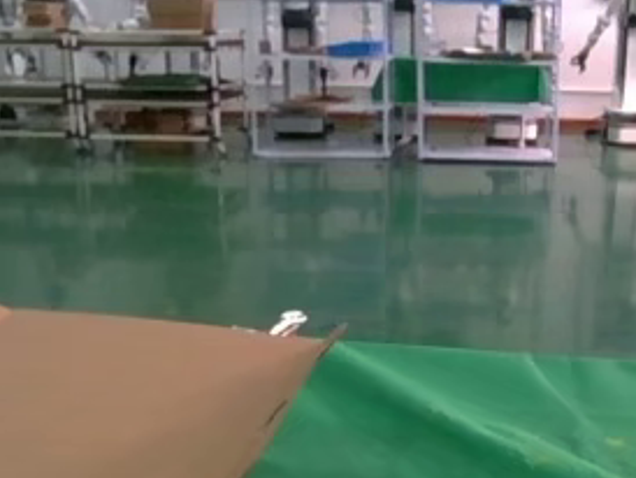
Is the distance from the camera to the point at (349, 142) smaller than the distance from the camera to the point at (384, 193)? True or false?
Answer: false
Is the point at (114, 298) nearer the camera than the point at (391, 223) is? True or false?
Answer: true
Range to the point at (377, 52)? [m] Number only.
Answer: 5.01
